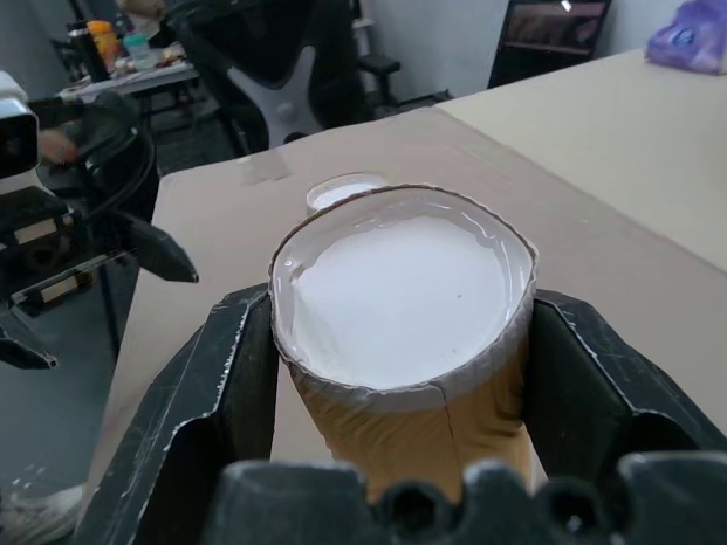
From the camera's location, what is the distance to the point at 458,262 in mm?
95

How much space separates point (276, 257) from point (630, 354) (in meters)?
0.071

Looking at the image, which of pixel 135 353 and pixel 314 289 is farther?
pixel 135 353

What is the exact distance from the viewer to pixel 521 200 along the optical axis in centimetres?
41.0

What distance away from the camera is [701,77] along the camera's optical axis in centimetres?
57.9

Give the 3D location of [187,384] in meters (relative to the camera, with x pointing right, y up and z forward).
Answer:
(-0.024, -0.015, 0.063)

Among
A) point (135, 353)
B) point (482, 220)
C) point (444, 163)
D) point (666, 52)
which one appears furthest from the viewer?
point (666, 52)

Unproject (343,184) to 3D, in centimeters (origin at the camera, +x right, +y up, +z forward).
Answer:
(-1.3, 5.6, 29.2)

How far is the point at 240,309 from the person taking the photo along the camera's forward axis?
0.277 feet

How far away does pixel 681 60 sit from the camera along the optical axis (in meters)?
0.606

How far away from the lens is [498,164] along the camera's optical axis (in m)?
0.483

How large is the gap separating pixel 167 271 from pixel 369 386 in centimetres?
21.0

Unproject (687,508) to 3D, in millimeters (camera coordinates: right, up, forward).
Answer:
(36, -26, 51)

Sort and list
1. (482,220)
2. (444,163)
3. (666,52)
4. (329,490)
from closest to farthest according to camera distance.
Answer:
(329,490) → (482,220) → (444,163) → (666,52)

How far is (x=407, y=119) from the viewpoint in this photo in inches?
26.09

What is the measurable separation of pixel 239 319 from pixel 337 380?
0.020 metres

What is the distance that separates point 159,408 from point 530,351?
0.065m

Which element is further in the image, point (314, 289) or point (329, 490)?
point (314, 289)

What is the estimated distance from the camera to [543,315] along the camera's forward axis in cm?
8.3

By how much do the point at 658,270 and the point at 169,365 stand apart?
323mm

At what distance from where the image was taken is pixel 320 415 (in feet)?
0.290

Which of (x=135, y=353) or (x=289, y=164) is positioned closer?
(x=135, y=353)
